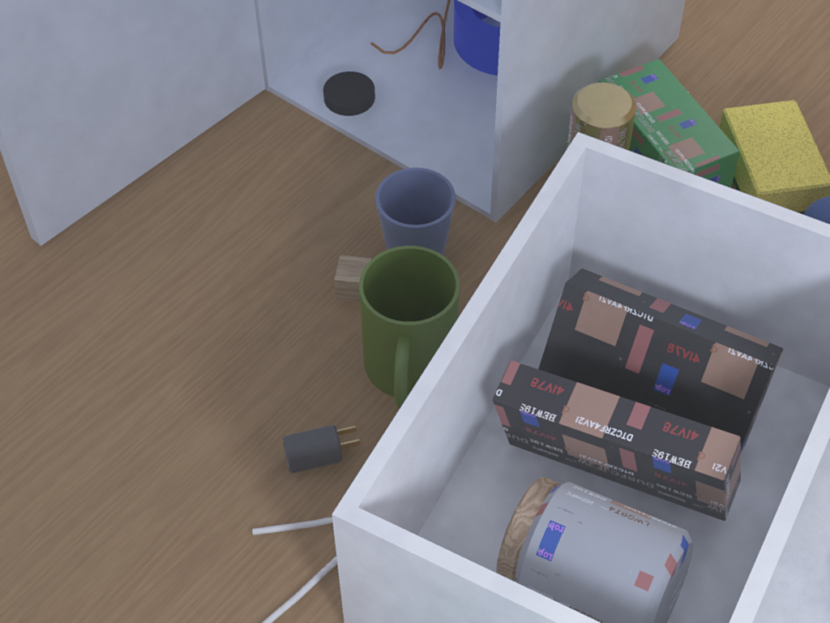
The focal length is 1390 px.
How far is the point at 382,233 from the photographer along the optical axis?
1.24 metres

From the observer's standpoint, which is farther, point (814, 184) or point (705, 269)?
point (814, 184)

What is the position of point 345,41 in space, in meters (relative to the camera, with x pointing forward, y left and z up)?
(1.386, 0.069, 0.269)

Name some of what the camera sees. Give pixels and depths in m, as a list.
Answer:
- cap (348, 93): 1.326 m
- cube (349, 277): 1.178 m

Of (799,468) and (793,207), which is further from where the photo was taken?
(793,207)

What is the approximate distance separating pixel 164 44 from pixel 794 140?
56.7cm

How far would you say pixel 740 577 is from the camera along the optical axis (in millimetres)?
1034

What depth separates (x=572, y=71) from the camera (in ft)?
3.99

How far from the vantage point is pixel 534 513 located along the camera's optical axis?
3.110 ft

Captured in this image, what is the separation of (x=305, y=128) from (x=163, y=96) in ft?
0.48

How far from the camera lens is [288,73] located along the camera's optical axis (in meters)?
1.36

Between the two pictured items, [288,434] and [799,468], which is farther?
[288,434]

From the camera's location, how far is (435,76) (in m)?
1.35

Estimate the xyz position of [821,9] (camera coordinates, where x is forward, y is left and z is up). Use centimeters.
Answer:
(142.0, -41.6, 30.9)

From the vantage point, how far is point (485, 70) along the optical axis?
1355mm

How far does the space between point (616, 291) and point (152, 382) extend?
0.39 m

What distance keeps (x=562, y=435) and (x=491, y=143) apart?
14.75 inches

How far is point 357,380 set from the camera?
114.8cm
